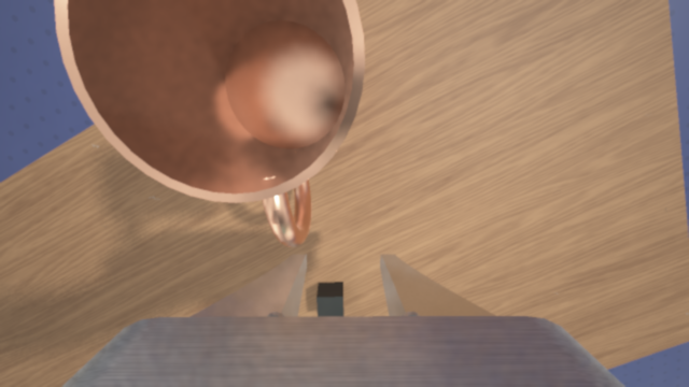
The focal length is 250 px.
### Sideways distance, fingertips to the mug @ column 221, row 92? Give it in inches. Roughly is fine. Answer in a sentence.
Laterally, the mug @ column 221, row 92 lies away from the gripper tips by 3in to the left.

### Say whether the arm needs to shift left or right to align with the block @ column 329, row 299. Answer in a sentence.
Relative to my fingers, the block @ column 329, row 299 is on my left.

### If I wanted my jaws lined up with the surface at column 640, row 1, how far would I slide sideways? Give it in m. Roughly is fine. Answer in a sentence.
To be in line with the surface at column 640, row 1, the fingertips should slide 0.18m to the right.

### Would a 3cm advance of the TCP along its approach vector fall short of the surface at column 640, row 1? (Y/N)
Y

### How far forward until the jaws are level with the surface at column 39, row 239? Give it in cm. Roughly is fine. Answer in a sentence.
Counting only the direction the gripper points, the surface at column 39, row 239 is ahead of the jaw tips by 6cm.

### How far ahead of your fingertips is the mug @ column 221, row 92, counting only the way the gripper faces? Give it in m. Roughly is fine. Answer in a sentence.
Along where the gripper points, the separation between its tips and the mug @ column 221, row 92 is 0.05m.

